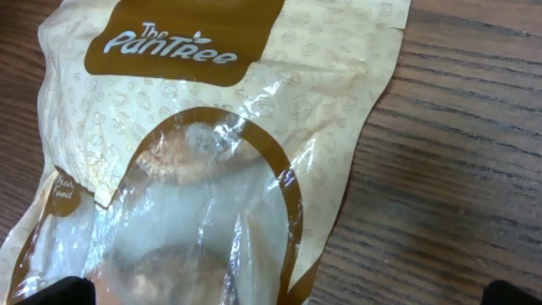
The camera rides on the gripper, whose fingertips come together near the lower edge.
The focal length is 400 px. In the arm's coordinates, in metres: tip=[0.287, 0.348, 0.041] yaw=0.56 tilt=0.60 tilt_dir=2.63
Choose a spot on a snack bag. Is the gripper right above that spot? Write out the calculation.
Snack bag: pixel (222, 53)
Going straight down, the gripper lands at: (333, 262)
Error right in the picture ≈ -0.035 m
Error up in the picture ≈ 0.073 m
Picture right, in the arm's axes = (cos(yaw), sin(yaw)) = (cos(0.56), sin(0.56)) = (0.847, 0.531)
Picture up, in the arm's axes = (-sin(yaw), cos(yaw)) = (-0.531, 0.847)
Move = error right · picture right + error up · picture up = -0.035 · (0.847, 0.531) + 0.073 · (-0.531, 0.847) = (-0.068, 0.043) m
Target = tip + move = (0.287, 0.348) + (-0.068, 0.043) = (0.219, 0.391) m
Distance to move = √((-0.068)² + 0.043²) = 0.080 m
Lined up (within 0.02 m)? 0.080 ≥ 0.02, so no
